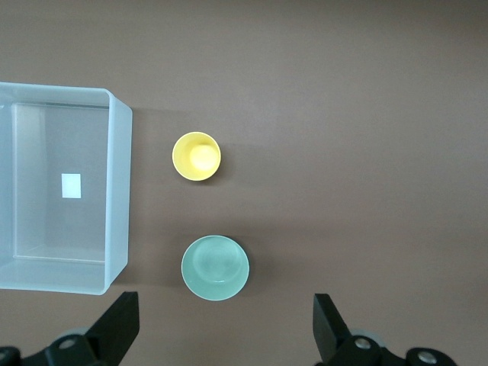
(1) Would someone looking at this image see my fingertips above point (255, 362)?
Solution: yes
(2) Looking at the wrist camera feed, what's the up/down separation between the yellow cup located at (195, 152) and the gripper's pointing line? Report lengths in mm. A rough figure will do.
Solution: up: 91
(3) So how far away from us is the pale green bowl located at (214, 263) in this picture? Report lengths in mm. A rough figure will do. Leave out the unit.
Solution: 571
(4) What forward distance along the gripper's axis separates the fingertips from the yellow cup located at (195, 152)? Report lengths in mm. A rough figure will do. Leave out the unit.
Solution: 392
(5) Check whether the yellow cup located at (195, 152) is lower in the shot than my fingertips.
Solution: no
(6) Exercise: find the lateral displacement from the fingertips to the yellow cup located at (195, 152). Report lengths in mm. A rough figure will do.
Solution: left: 84
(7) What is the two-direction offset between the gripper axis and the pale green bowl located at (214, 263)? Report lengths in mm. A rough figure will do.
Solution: left: 52; down: 122
